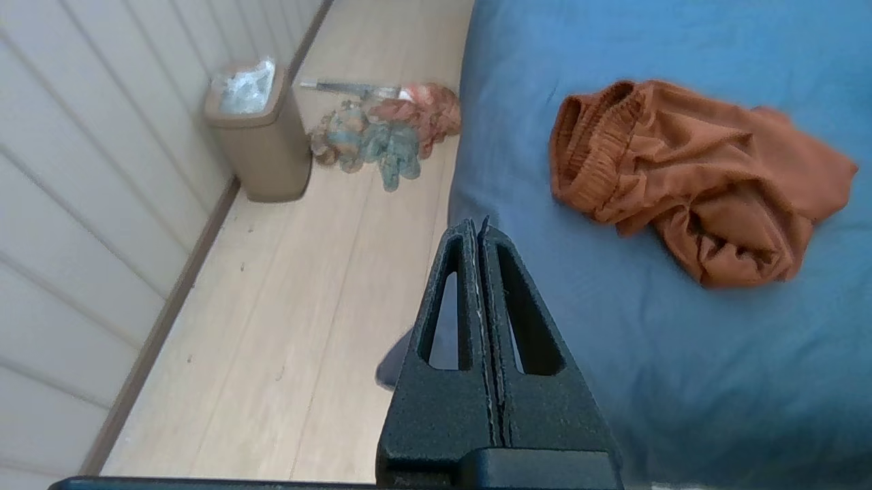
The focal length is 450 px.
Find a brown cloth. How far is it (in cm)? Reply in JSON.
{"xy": [689, 164], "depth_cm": 40.7}
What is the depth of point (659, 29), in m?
0.667
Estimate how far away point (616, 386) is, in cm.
40.2
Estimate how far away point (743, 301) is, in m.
0.412
